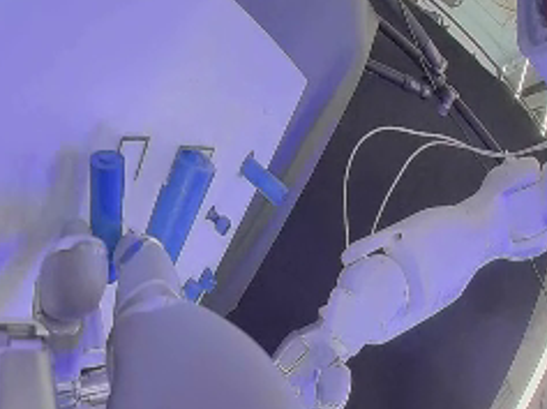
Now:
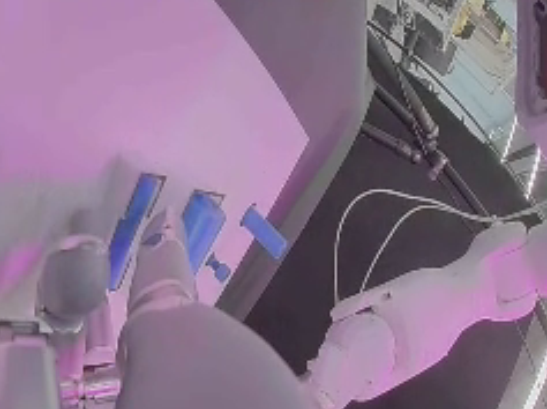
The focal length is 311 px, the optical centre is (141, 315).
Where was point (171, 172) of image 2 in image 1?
[155, 132]
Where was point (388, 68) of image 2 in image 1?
[392, 3]
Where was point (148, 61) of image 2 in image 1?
[121, 29]
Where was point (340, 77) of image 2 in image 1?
[336, 16]
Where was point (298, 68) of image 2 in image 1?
[288, 11]
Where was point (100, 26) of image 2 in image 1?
[66, 7]
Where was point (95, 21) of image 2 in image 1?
[61, 3]
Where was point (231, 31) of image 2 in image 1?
out of view
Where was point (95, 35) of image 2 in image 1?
[63, 16]
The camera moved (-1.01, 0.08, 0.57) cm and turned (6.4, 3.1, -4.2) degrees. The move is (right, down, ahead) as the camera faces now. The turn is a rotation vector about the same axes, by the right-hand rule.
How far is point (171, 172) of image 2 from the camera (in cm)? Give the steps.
Match in image 1: (155, 132)
Lens distortion: too large to triangulate
Depth by eye ≈ 15.5 cm
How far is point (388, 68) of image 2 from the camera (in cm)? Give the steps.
Match in image 1: (392, 3)
Lens distortion: too large to triangulate
Depth by eye ≈ 45.3 cm
